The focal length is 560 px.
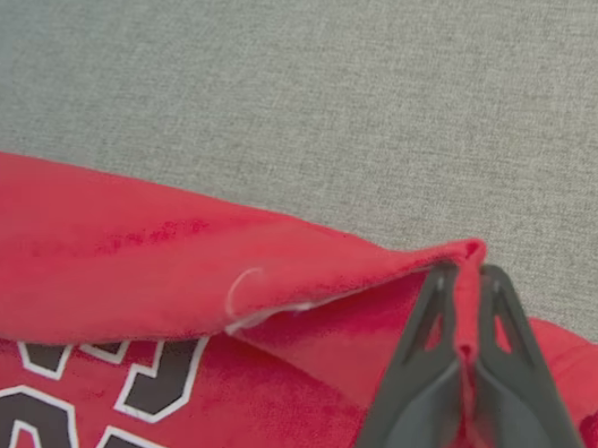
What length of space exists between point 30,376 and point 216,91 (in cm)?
12.9

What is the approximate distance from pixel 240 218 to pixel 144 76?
0.107m

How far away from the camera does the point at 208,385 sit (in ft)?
0.633

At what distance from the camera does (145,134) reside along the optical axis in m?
0.256

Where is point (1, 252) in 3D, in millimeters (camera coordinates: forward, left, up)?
(238, 107, -11)

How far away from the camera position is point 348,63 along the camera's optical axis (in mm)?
238

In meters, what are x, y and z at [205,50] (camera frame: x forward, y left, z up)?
(0.268, 0.040, 0.078)

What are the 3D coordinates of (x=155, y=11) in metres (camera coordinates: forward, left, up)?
(0.294, 0.067, 0.103)

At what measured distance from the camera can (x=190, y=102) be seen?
0.255 metres

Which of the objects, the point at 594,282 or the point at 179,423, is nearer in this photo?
the point at 594,282

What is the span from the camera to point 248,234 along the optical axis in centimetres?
19.6

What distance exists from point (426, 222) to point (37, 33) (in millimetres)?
233

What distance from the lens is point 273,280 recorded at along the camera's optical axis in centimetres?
16.7

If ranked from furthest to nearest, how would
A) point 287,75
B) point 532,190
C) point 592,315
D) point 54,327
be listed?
point 287,75 → point 54,327 → point 532,190 → point 592,315

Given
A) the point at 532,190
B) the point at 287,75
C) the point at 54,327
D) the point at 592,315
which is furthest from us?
the point at 287,75

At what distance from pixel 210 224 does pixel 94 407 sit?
7.2 centimetres

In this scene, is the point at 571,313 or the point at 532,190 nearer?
the point at 571,313

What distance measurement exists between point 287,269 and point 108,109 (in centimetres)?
14.5

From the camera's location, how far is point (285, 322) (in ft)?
0.549

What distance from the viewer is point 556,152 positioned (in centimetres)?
18.8

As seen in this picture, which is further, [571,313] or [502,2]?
[502,2]

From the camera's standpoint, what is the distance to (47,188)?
0.244 meters

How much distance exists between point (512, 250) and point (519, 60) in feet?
0.273
